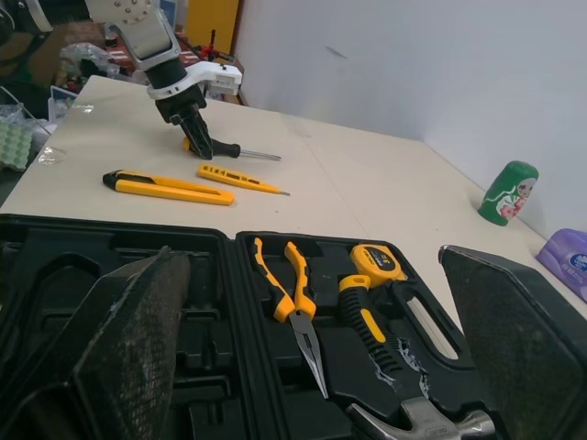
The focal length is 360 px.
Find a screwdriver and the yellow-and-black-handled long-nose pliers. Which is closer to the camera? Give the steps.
Screwdriver: pixel (208, 171), depth ≈ 47.9 cm
Yellow-and-black-handled long-nose pliers: pixel (298, 309), depth ≈ 29.4 cm
Depths: 29.4 < 47.9
Answer: yellow-and-black-handled long-nose pliers
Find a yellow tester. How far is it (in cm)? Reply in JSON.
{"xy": [373, 260], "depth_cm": 37.1}
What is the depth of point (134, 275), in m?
0.073
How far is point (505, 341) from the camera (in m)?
0.071
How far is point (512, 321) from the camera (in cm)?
6.9
